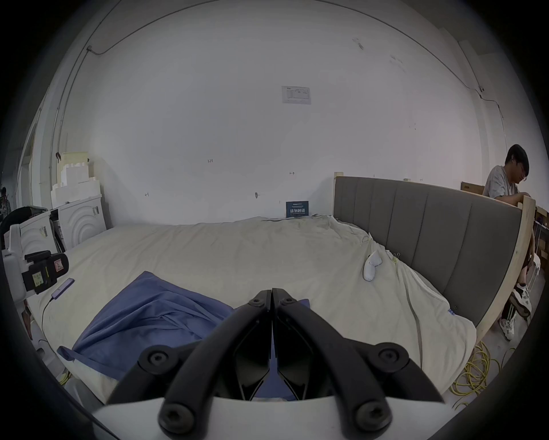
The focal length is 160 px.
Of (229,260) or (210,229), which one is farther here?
(210,229)

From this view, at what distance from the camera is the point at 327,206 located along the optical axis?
1262 mm

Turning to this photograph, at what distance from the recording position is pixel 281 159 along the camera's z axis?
1.15 metres

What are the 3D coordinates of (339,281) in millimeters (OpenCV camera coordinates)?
(195, 182, 441)

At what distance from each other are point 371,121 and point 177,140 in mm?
1619

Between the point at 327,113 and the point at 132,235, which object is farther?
the point at 327,113

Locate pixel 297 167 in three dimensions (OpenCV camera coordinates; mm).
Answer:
(170, -400, 1169)

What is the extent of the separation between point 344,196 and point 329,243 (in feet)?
1.39

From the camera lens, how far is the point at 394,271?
429 mm

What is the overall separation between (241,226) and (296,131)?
0.80 m

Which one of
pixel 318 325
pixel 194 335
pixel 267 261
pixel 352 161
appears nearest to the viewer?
pixel 318 325

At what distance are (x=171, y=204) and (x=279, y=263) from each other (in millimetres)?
1092

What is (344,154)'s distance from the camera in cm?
115.9

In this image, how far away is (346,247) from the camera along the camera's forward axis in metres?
0.63

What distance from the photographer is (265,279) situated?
490 millimetres

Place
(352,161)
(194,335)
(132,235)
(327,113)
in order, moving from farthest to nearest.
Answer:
(352,161) > (327,113) > (132,235) > (194,335)

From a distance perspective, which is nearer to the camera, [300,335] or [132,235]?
[300,335]

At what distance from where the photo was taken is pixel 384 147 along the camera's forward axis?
3.761 ft

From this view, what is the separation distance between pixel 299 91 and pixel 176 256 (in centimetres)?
136.8

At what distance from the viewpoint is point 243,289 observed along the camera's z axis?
444 millimetres

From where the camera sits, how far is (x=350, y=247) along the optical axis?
24.66 inches

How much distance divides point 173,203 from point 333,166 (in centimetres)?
132.7

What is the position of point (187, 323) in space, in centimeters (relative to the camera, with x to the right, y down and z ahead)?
(-20.7, 24.3, 29.9)
